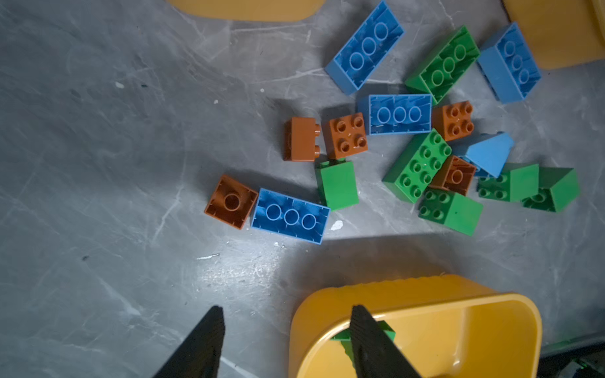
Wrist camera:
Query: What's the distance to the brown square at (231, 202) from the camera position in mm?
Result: Approx. 175 mm.
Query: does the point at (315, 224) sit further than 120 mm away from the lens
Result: Yes.
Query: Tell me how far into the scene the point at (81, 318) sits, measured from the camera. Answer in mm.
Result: Approx. 167 mm.
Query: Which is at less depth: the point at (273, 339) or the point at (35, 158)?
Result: The point at (35, 158).
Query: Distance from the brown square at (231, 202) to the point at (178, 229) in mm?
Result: Approx. 53 mm.
